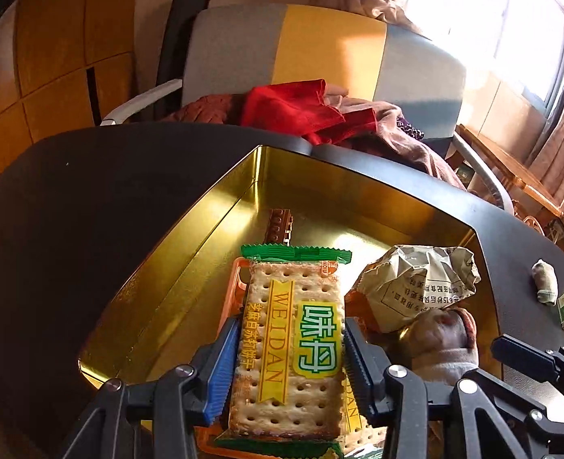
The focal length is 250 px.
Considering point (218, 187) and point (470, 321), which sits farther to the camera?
point (218, 187)

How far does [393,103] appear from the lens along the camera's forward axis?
2.568 feet

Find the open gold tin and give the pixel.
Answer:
[198, 233]

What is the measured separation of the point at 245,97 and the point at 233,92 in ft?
0.74

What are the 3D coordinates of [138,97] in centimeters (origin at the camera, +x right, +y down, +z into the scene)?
(-49.1, -46.9, 66.5)

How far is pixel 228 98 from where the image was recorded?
0.70 meters

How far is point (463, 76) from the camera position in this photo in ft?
2.17

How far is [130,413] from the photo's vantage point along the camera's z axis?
55mm

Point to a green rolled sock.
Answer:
(546, 282)

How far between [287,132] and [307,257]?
50.6 centimetres

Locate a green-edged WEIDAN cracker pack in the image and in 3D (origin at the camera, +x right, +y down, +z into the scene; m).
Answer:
[293, 343], at (0.005, 0.048, 0.097)

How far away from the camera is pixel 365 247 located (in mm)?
252

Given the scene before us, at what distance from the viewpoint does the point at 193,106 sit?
64.3 cm

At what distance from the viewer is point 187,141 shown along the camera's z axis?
398 millimetres

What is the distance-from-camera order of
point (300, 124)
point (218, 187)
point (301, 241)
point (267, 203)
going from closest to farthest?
point (218, 187) < point (301, 241) < point (267, 203) < point (300, 124)

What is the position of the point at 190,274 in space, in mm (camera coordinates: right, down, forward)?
(-78, 37, 200)

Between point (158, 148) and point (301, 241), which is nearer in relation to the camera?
point (301, 241)

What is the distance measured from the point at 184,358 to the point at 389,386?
0.476ft

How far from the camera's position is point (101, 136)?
42.3 centimetres

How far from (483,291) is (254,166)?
0.27 metres
